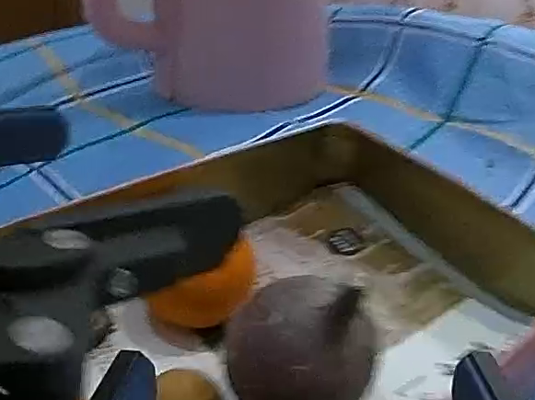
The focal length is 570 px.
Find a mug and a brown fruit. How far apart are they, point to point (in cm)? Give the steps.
Mug: pixel (236, 35), depth ~ 37.5 cm
Brown fruit: pixel (302, 342), depth ~ 15.7 cm
Offset across the image ~ 16.6 cm
Depth offset = 37.5 - 15.7 = 21.8 cm
Total distance = sqrt(offset across the image**2 + depth offset**2) = sqrt(16.6**2 + 21.8**2) = 27.4 cm
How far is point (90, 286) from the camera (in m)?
0.084
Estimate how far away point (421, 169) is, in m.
0.246
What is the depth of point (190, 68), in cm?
39.0
